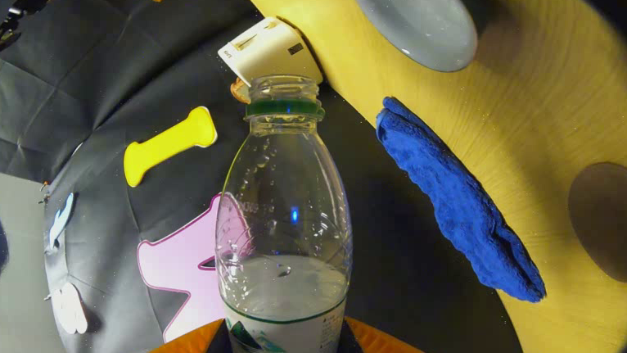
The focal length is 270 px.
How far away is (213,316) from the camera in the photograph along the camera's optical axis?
0.366 m

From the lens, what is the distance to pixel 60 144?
0.620 m

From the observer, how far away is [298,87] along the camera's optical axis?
0.330 feet

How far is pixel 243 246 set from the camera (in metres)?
0.093

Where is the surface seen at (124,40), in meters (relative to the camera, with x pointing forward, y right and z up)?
(0.479, -0.480, 0.443)

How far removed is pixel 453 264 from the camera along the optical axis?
35.1 cm

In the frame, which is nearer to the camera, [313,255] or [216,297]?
[313,255]

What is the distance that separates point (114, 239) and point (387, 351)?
2.191 feet

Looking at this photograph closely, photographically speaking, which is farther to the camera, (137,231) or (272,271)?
(137,231)

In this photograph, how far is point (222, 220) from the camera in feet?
0.329

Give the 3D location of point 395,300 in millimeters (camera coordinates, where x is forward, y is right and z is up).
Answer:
(344, 132, -207)

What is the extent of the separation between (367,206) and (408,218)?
7.0cm

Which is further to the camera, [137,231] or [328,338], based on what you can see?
[137,231]

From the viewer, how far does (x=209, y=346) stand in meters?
0.091

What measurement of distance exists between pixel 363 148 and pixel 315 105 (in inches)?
14.19

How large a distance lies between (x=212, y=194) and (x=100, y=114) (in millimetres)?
614

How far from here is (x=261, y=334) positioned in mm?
86
